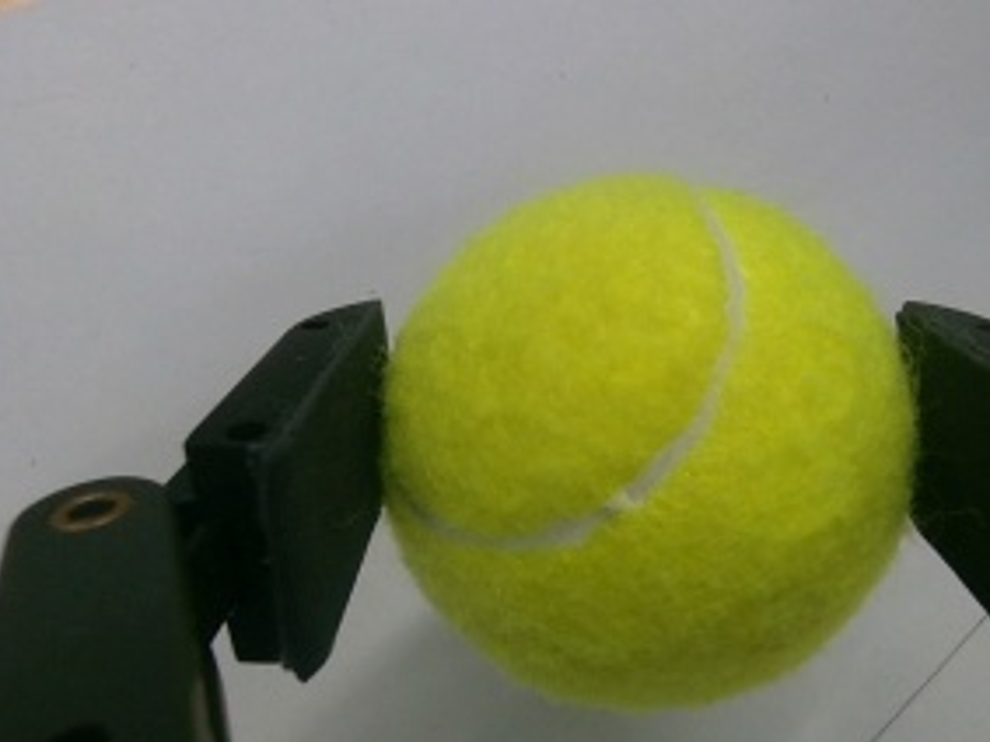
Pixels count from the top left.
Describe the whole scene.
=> A bright yellow-green tennis ball with a pale curved seam sits between two black gripper fingers. Behind it is a plain light grey surface, with a thin dark line near the bottom right corner.
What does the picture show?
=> It shows a close-up of a tennis ball between two dark gripper fingers, against a plain grey surface.
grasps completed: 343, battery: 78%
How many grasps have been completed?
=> 343 grasps have been completed.
How far does the camera sit from the fuzzy yellow-green tennis ball seen at (652,435) (centimetres)?
=> 8.0 centimeters or so.
i wonder if the fuzzy yellow-green tennis ball seen at (652,435) is wider than 9.6 centimeters
(yes/no)
=> no
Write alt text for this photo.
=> A fuzzy yellow-green tennis ball between the black jaws of a gripper.
